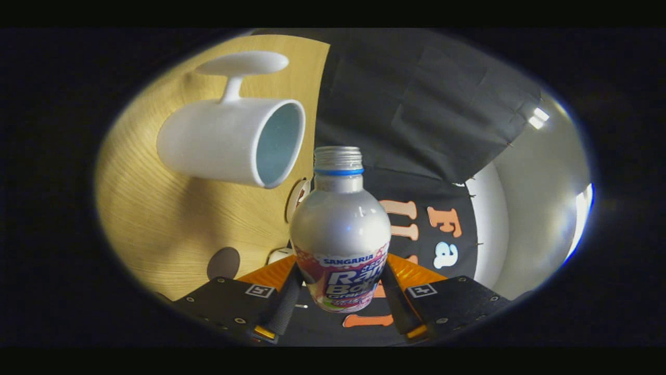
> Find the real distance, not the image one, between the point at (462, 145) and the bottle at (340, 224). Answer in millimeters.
979
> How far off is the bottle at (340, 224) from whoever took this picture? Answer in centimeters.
8.5
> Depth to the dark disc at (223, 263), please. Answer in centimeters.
21.7
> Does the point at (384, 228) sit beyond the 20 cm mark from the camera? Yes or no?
no
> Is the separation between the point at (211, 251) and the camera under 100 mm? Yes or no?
no
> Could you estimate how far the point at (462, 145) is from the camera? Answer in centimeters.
71.0
